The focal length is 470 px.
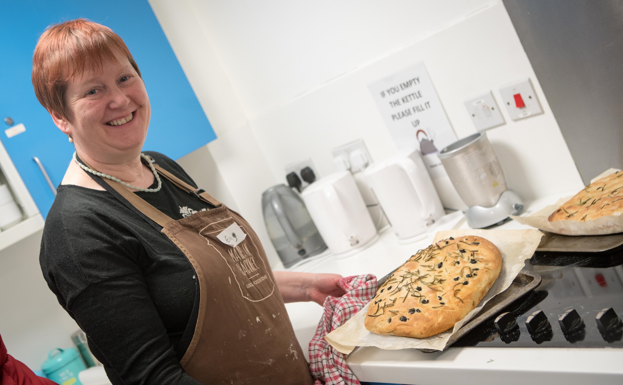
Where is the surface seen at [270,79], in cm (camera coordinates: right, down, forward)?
(-16, -44, 184)

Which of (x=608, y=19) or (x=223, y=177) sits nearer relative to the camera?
(x=608, y=19)

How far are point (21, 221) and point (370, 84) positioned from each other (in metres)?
1.17

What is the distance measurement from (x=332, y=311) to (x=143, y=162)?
58 cm

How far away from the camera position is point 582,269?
0.87 metres

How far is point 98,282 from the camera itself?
76 cm

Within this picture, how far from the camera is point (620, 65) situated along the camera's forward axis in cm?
115

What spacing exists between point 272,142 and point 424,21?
2.60ft

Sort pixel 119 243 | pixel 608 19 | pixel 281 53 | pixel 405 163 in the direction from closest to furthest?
1. pixel 119 243
2. pixel 608 19
3. pixel 405 163
4. pixel 281 53

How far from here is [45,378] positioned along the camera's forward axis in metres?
1.09

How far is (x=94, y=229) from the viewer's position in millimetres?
813

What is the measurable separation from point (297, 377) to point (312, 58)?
112 cm

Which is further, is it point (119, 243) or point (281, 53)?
point (281, 53)

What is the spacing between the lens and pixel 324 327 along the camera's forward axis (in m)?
1.09

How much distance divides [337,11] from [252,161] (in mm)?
697

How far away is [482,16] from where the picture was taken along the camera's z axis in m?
1.30

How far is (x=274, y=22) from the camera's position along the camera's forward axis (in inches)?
68.4

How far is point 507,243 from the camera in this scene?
1042 mm

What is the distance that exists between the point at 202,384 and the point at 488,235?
706 mm

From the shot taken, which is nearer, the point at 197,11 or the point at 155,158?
the point at 155,158

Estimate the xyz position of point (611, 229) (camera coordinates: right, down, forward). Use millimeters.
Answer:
(586, 72, 917)

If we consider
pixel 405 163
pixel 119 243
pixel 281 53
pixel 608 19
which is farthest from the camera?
pixel 281 53

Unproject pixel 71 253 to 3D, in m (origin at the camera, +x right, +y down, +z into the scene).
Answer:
(-0.40, 0.10, 0.78)
